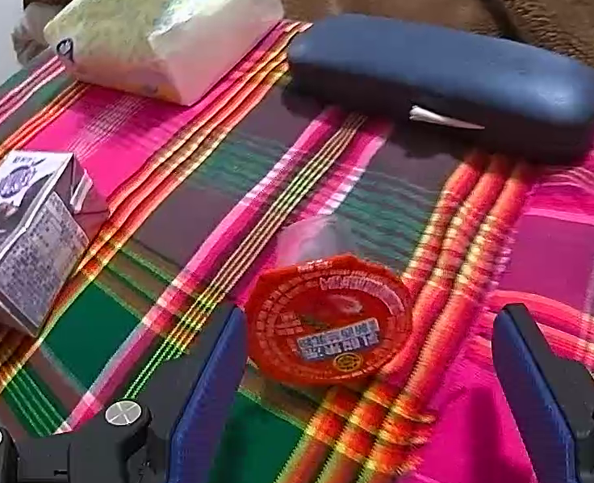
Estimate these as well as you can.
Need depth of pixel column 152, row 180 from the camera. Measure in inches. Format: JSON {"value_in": 9.0}
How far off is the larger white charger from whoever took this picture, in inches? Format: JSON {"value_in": null}
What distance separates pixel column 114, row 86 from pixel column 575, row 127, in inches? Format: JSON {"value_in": 10.2}
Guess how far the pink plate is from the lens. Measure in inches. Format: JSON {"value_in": null}
